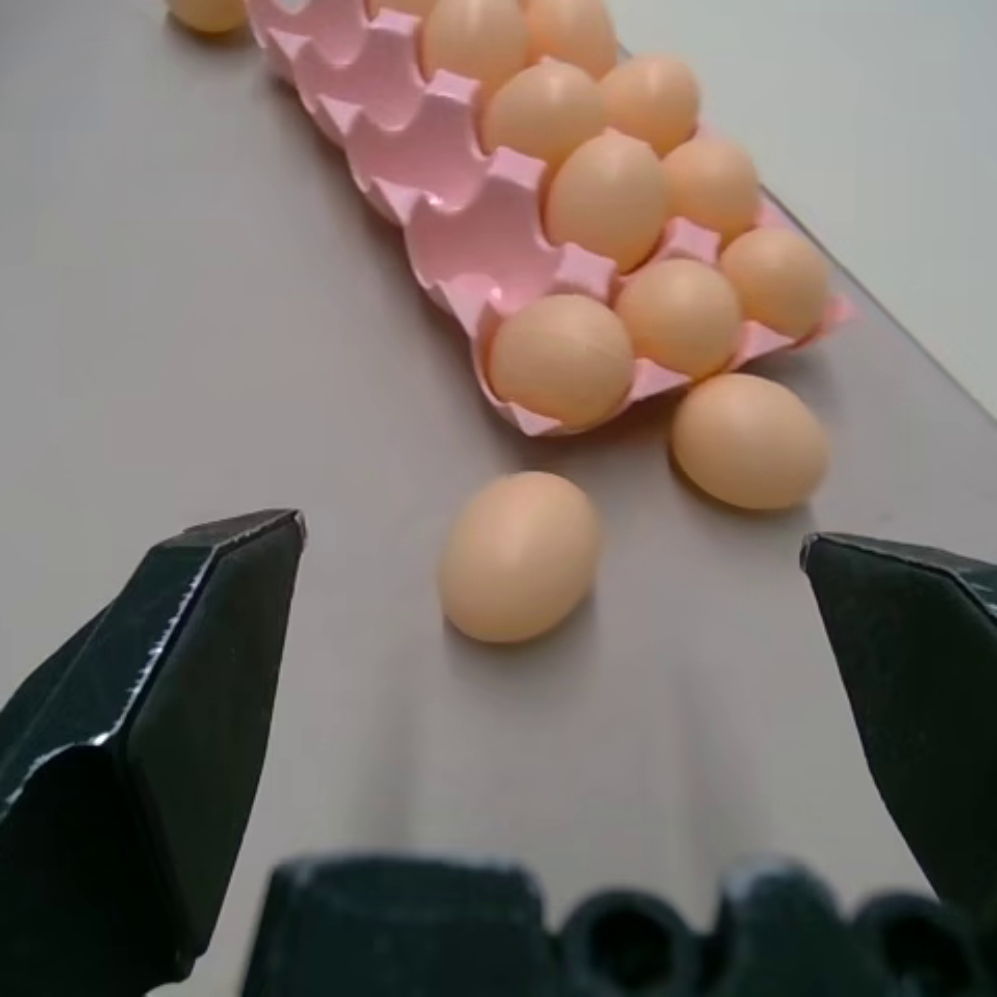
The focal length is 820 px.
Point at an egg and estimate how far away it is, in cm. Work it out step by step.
Position in the image: (522, 549)
Edge pixels: (453, 624), (583, 494)
Span in the image = sqrt((583 - 453)**2 + (624 - 494)**2) = 184 px
Physical span ~ 4.9 cm
Depth = focal length * physical span / span in the image = 820 * 4.9 / 184 = 21.8 cm
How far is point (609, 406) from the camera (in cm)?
23.8
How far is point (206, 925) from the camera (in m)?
0.068
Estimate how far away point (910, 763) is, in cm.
8.0
